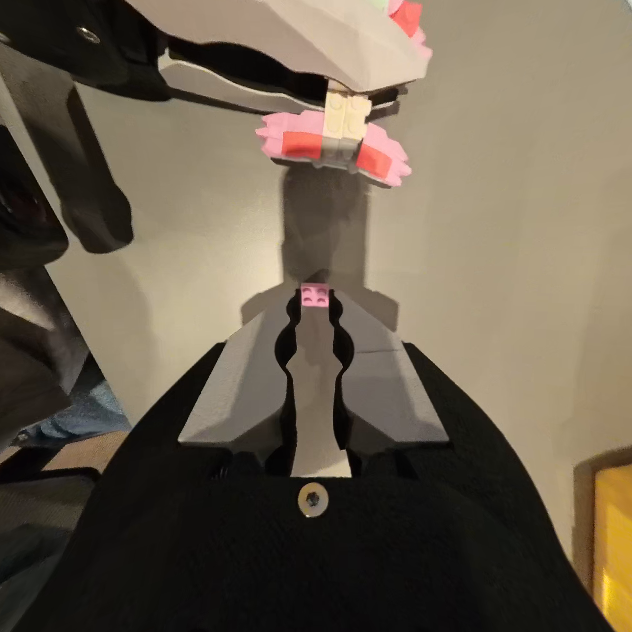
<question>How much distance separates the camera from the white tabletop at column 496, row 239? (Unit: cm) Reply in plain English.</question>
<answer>The white tabletop at column 496, row 239 is at a depth of 15.7 cm.</answer>
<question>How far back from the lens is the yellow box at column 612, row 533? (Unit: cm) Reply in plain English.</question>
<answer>Relative to the camera, the yellow box at column 612, row 533 sits at a depth of 17.9 cm.</answer>
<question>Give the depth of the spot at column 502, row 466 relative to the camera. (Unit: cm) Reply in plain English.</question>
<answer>The distance from the camera to the spot at column 502, row 466 is 5.9 cm.</answer>
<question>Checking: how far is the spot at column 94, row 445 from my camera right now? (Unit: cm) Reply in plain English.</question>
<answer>The depth of the spot at column 94, row 445 is 95.8 cm.</answer>
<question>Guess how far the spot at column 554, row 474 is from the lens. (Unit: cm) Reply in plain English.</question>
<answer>The depth of the spot at column 554, row 474 is 20.2 cm.</answer>
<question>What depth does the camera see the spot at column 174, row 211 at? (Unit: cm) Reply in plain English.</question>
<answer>The distance from the camera to the spot at column 174, row 211 is 14.6 cm.</answer>
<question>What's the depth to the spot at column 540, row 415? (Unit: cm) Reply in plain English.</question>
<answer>Along the camera's viewing axis, the spot at column 540, row 415 is 18.9 cm out.</answer>
